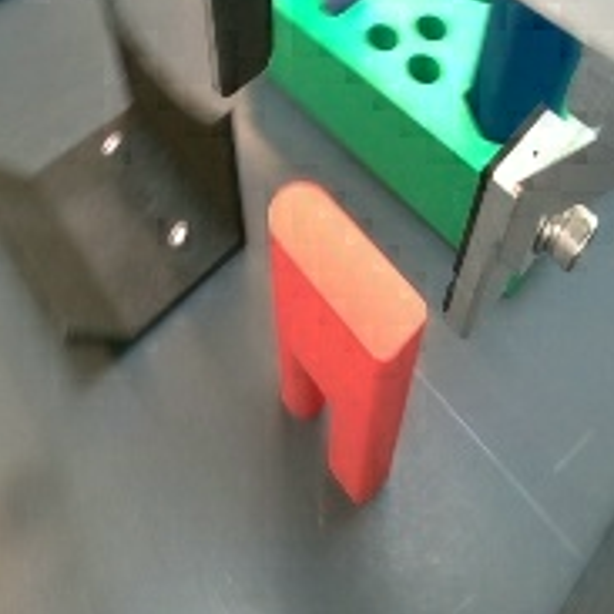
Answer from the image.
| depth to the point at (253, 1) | 0.151 metres |
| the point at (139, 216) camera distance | 0.309 metres |
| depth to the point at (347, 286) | 0.172 metres |
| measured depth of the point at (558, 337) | 0.282 metres |
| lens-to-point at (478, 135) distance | 0.276 metres |
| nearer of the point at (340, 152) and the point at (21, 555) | the point at (21, 555) |
